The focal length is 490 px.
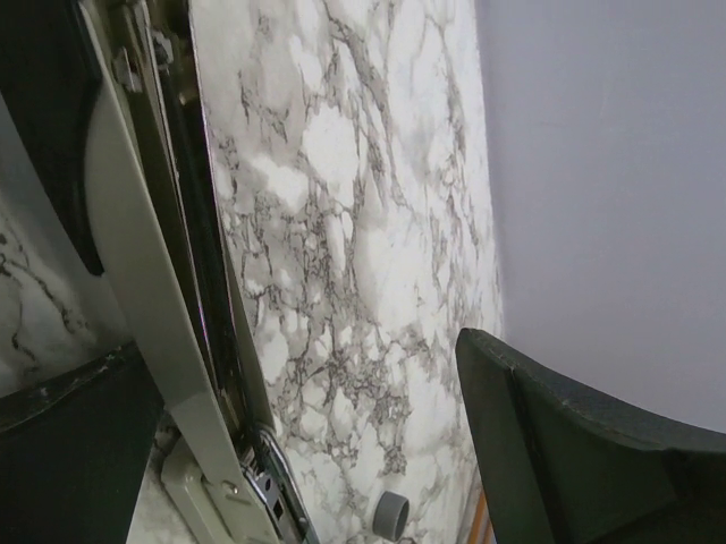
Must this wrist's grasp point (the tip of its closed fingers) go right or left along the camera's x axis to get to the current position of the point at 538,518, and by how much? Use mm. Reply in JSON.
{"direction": "right", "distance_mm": 48}

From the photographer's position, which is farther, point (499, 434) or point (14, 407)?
point (499, 434)

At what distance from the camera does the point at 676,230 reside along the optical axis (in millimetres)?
552

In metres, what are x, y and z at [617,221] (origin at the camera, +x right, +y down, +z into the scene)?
(0.289, -0.057, 0.572)

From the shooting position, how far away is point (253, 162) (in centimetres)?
17.9

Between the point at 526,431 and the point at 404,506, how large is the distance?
11.82 inches

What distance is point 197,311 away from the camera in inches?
4.16

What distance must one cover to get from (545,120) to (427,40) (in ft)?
0.731

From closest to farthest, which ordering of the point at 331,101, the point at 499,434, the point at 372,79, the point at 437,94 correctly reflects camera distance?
1. the point at 499,434
2. the point at 331,101
3. the point at 372,79
4. the point at 437,94

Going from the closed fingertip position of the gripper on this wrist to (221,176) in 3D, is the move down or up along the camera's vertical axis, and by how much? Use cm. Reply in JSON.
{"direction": "up", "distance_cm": 5.3}

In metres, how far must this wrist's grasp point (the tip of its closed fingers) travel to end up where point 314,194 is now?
0.092

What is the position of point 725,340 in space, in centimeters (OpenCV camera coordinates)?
(48.6, 9.2, 67.7)

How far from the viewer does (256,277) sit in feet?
0.622

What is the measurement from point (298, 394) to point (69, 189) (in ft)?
0.541

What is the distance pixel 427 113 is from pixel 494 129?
0.211m

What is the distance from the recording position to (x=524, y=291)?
748 mm

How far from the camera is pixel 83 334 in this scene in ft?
0.407

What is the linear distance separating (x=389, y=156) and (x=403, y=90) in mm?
43

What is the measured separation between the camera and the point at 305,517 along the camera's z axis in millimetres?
163

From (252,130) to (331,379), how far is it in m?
0.139

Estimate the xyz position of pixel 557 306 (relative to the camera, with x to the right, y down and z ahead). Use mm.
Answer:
(291, 52, 750)

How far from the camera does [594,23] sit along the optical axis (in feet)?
1.335

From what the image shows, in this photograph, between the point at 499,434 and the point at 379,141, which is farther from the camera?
the point at 379,141

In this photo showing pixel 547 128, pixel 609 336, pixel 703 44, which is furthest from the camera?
pixel 609 336

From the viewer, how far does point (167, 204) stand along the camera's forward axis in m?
0.092

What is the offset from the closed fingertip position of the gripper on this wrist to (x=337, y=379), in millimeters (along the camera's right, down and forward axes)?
(0, 38, 118)

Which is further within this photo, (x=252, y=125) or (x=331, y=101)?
(x=331, y=101)
